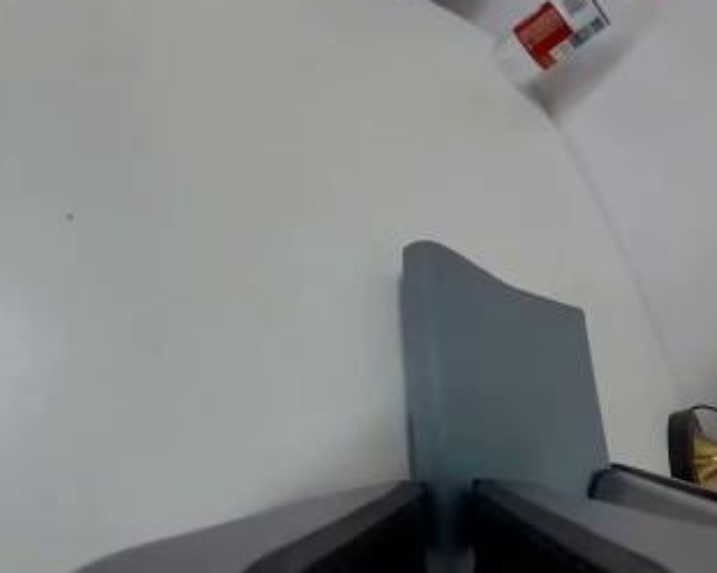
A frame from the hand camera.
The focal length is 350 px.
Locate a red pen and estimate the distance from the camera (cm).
There isn't a red pen in this view.
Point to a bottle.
(x=581, y=15)
